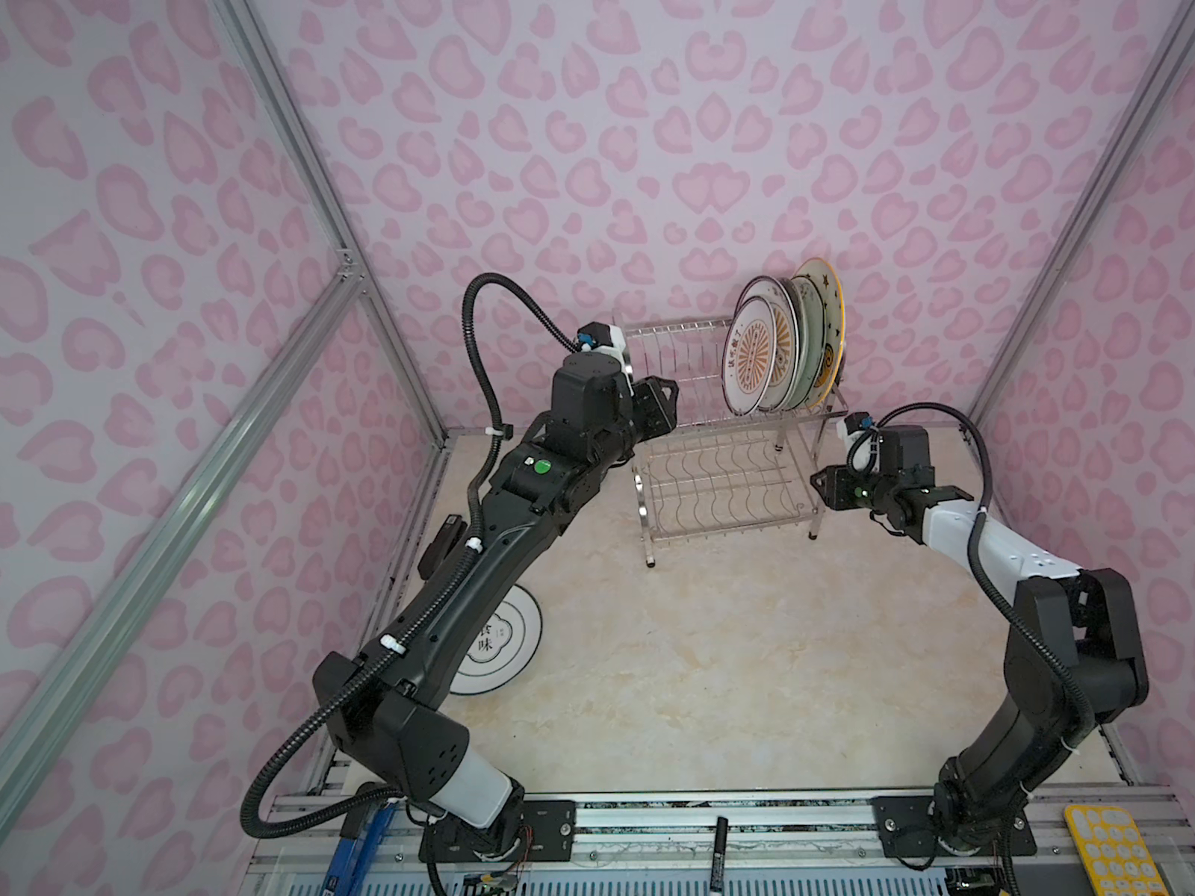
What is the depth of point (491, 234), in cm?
93.4
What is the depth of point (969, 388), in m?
1.195
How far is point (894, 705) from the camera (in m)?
0.858
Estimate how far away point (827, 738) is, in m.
0.829
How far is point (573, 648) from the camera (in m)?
0.917
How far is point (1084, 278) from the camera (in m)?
0.929
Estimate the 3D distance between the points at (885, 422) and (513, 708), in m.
0.708
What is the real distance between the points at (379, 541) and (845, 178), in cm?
103.4
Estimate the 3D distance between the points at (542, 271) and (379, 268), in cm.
28.0
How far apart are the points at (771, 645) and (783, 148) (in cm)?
78.0
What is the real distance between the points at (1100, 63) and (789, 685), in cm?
98.4
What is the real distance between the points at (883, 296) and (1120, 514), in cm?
52.3
